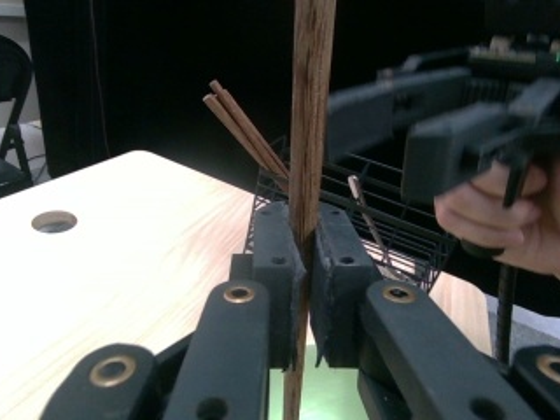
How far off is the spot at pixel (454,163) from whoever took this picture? 12.2 centimetres.
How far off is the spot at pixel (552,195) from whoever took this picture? 20.6 centimetres.
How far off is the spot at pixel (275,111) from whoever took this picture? 122.7 centimetres.
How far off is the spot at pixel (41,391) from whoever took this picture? 27.6 centimetres.
